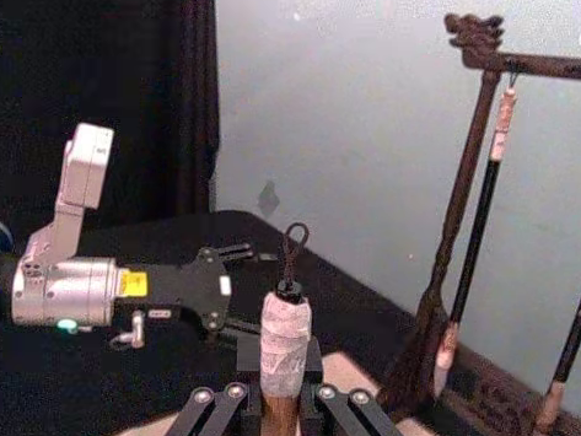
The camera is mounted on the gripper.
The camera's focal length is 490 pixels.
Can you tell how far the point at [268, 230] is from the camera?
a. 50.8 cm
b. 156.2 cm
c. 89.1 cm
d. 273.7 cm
c

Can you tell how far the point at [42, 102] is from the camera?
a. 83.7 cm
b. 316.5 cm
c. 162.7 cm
a

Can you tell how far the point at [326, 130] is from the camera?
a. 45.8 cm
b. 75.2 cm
b

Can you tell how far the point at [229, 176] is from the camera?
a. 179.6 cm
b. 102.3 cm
b

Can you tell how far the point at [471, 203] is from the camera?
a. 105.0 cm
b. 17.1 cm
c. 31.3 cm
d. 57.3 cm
d

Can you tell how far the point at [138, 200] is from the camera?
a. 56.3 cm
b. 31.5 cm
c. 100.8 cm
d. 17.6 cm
c

